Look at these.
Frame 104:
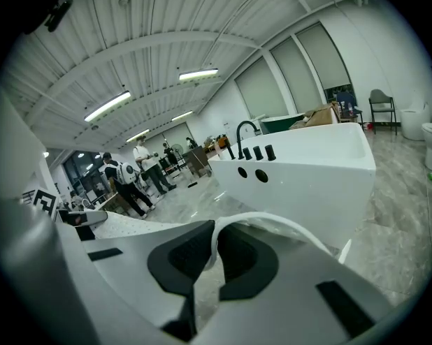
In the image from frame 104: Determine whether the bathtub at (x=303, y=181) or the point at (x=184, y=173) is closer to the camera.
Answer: the bathtub at (x=303, y=181)
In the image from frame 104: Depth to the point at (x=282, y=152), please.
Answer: approximately 0.60 meters
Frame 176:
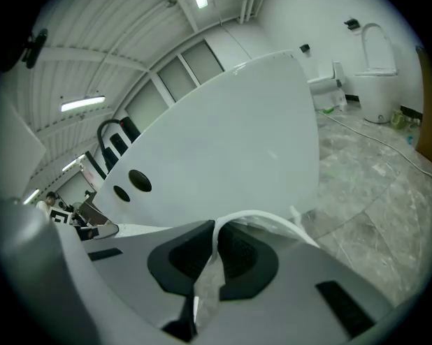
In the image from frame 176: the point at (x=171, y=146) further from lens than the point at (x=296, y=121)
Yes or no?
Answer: yes
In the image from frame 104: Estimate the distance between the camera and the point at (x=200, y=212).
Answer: approximately 1.42 meters
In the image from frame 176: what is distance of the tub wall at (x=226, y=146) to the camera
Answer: approximately 0.25 meters
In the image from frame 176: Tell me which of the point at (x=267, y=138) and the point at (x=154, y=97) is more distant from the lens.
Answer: the point at (x=154, y=97)
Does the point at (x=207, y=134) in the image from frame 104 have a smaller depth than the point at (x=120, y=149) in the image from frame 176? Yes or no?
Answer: no
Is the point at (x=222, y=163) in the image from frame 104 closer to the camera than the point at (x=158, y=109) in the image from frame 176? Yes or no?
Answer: yes
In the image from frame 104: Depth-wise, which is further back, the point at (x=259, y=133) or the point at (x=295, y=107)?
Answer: the point at (x=259, y=133)
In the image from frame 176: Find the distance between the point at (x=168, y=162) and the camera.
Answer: approximately 0.29 meters
